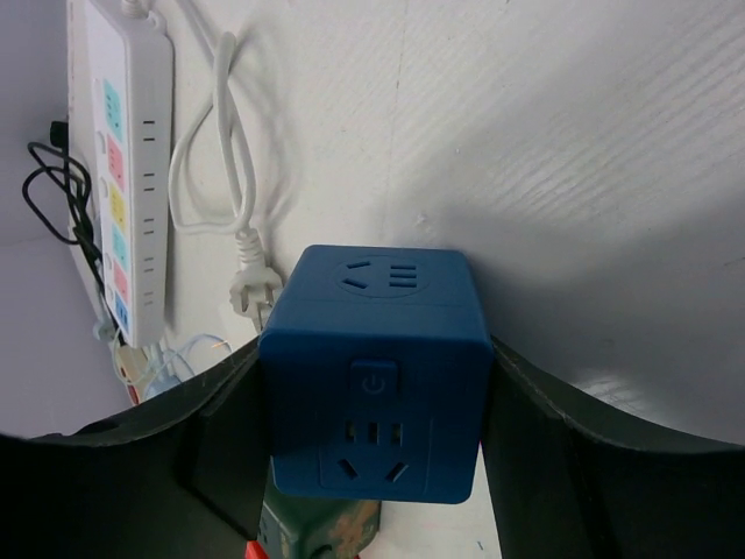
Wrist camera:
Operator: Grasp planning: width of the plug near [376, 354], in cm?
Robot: About 5.7 cm.
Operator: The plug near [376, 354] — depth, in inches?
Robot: About 4.5 in.
